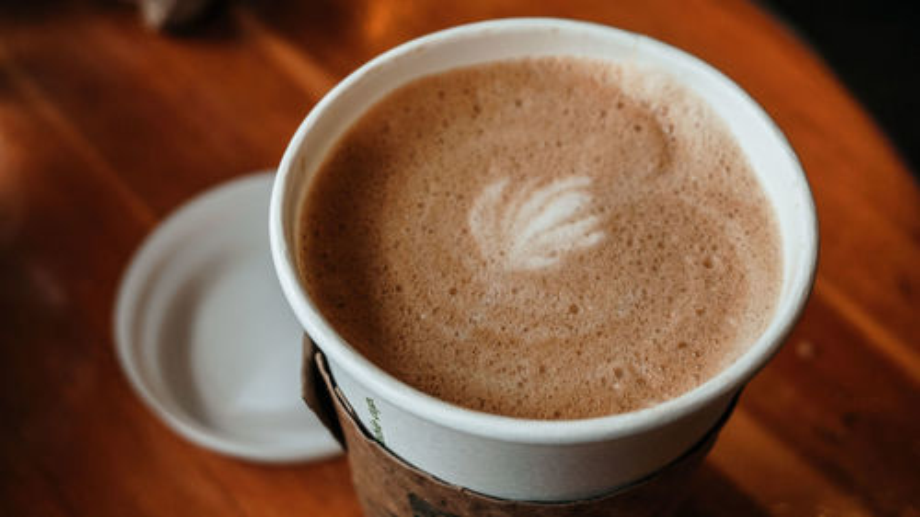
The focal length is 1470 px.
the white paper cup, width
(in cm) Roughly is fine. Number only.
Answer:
9
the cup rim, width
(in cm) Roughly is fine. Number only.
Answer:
9
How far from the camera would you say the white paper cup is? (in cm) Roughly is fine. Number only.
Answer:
24
